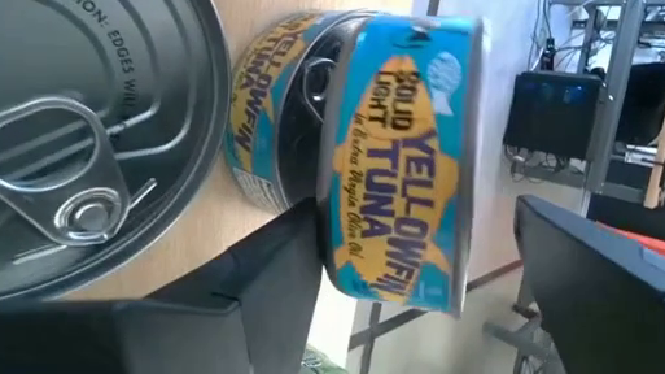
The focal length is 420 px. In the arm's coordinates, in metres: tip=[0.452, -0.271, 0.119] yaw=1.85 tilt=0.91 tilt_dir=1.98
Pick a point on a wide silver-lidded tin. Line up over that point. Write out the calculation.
Wide silver-lidded tin: at (69, 101)
Where the gripper would land: (319, 179)
Offset right in the picture ≈ -0.061 m
Offset up in the picture ≈ 0.033 m
Picture right, in the arm's axes = (cos(yaw), sin(yaw)) = (cos(1.85), sin(1.85)) = (-0.276, 0.961)
Picture up, in the arm's axes = (-sin(yaw), cos(yaw)) = (-0.961, -0.276)
Move = offset right × picture right + offset up × picture up = -0.061 × (-0.276, 0.961) + 0.033 × (-0.961, -0.276) = (-0.015, -0.068) m
Target = tip + move = (0.452, -0.271) + (-0.015, -0.068) = (0.437, -0.339) m
Distance to move = √((-0.015)² + (-0.068)²) = 0.070 m
Lined up before the move (within 0.02 m)? 0.070 ≥ 0.02, so no
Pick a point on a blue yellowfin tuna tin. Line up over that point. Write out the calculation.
Blue yellowfin tuna tin: at (398, 153)
Where the gripper would land: (319, 179)
Offset right in the picture ≈ -0.016 m (measured in the arm's xy plane; from this camera angle, the point appears right of the landing spot)
Offset up in the picture ≈ 0.020 m
Picture right, in the arm's axes = (cos(yaw), sin(yaw)) = (cos(1.85), sin(1.85)) = (-0.276, 0.961)
Picture up, in the arm's axes = (-sin(yaw), cos(yaw)) = (-0.961, -0.276)
Move = offset right × picture right + offset up × picture up = -0.016 × (-0.276, 0.961) + 0.020 × (-0.961, -0.276) = (-0.015, -0.021) m
Target = tip + move = (0.452, -0.271) + (-0.015, -0.021) = (0.437, -0.292) m
Distance to move = √((-0.015)² + (-0.021)²) = 0.026 m
Lined up before the move (within 0.02 m)? 0.026 ≥ 0.02, so no
